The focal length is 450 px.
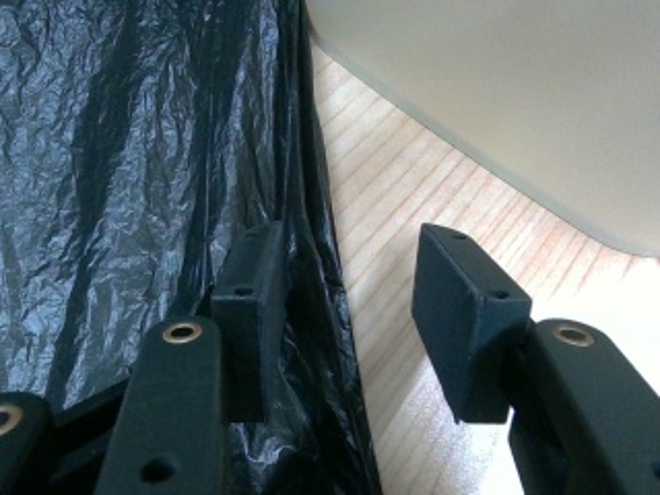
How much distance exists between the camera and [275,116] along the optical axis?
13.2 cm

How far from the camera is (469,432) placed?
0.335 ft

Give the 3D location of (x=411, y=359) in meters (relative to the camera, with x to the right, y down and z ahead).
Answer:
(0.019, 0.027, 0.108)

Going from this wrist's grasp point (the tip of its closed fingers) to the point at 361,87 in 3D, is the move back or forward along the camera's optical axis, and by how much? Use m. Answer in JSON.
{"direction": "forward", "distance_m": 0.026}

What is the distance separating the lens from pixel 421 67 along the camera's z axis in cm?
13.2

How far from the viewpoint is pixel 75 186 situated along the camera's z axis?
119mm

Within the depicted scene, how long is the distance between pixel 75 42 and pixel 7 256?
73 mm

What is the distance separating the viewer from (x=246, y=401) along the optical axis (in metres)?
0.075

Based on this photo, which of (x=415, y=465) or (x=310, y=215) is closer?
(x=415, y=465)

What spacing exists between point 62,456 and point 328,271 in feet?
0.227

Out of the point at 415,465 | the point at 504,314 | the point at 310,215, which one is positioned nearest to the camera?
the point at 504,314

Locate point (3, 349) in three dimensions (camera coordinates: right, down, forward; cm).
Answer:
(-7.7, 2.4, 10.2)

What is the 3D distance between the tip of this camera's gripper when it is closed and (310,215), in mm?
20

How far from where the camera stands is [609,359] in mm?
65

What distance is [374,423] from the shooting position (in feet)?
0.332

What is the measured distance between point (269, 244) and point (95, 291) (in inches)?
2.07

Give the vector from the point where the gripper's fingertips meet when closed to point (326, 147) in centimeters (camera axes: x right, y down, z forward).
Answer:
(-0.5, -3.7, 1.6)

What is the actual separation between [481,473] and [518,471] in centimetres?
2.9

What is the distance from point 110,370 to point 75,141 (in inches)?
2.62

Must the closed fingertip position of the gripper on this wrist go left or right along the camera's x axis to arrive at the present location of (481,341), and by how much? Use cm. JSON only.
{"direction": "right", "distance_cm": 2.0}

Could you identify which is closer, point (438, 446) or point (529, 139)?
point (438, 446)

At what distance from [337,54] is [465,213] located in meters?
0.066

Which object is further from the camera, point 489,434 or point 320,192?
point 320,192

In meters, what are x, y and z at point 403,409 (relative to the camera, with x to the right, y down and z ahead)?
(0.017, 0.037, 0.103)

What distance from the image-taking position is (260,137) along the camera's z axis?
12.9 cm

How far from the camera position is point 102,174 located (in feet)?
0.398

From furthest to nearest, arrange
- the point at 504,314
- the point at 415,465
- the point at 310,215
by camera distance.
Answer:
the point at 310,215 → the point at 415,465 → the point at 504,314
